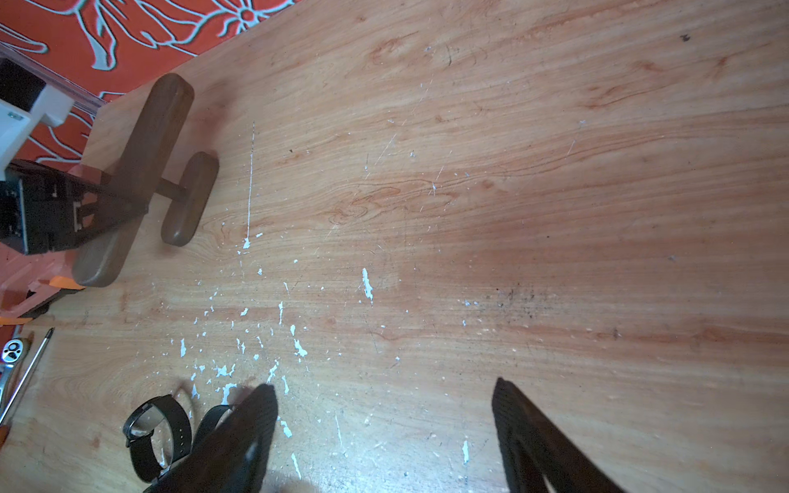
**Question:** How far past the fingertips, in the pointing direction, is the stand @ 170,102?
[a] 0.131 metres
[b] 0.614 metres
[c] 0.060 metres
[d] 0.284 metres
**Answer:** [d] 0.284 metres

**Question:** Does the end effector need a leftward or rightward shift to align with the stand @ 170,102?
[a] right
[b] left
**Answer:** [b] left

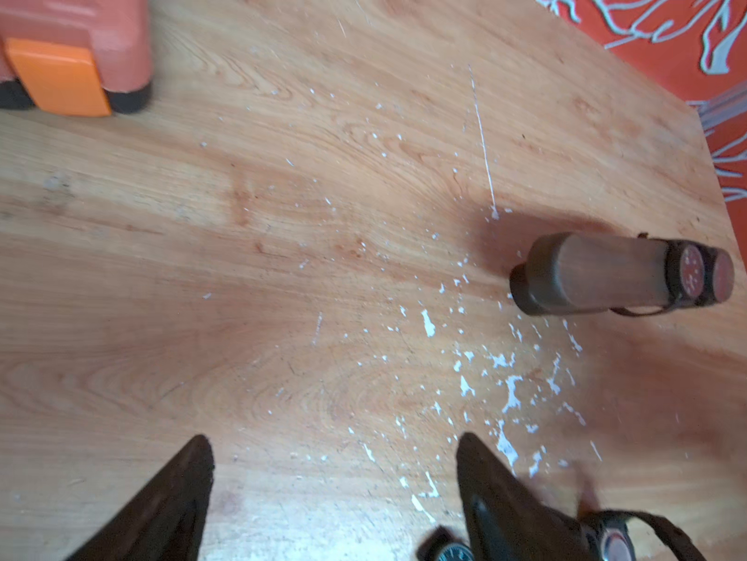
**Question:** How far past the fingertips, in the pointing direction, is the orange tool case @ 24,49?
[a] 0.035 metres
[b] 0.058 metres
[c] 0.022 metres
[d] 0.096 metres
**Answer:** [d] 0.096 metres

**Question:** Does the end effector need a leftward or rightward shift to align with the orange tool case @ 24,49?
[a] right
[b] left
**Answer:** [b] left

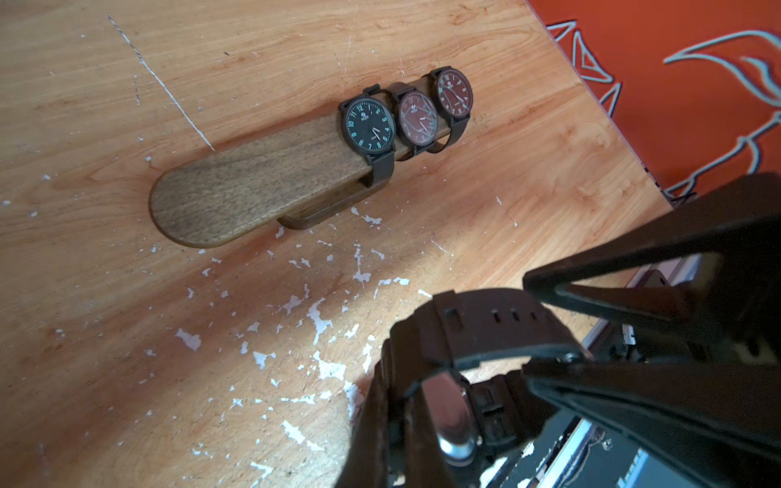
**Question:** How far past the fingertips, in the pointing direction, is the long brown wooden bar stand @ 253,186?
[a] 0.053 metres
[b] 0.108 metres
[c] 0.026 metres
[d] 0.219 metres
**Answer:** [b] 0.108 metres

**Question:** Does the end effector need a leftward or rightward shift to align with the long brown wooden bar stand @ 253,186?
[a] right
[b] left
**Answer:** [b] left

